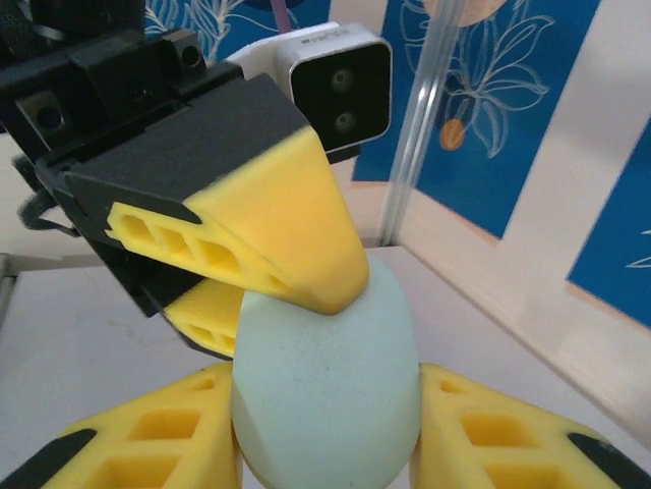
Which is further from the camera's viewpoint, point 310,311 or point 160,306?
point 160,306

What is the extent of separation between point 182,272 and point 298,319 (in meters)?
0.07

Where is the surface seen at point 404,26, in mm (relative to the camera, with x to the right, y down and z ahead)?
(147, -395, 722)

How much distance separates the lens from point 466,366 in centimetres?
57.0

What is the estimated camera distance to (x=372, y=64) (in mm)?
150

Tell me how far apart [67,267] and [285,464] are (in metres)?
0.73

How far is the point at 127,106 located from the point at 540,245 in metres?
0.65

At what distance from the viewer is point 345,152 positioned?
0.606 ft

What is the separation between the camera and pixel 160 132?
97 mm

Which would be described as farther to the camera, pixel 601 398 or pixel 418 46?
pixel 418 46

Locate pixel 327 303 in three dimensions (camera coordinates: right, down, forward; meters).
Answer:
(0.001, 0.012, 0.085)

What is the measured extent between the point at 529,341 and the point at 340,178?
1.497 ft

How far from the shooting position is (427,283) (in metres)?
0.77

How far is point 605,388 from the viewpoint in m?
0.55

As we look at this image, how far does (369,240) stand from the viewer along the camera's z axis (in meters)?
0.94

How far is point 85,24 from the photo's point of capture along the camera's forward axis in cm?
13.5

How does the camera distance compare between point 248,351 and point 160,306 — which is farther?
point 160,306

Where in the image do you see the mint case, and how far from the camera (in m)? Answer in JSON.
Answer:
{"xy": [326, 408], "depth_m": 0.076}
